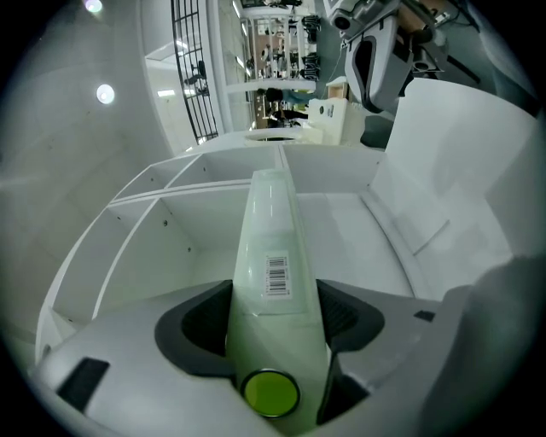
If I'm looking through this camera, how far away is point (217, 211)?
0.296 m
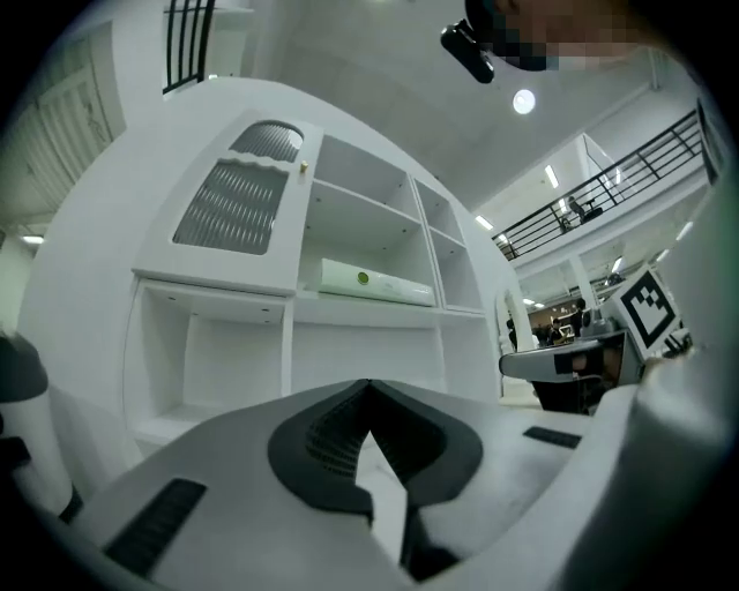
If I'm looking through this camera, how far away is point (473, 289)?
0.661 m
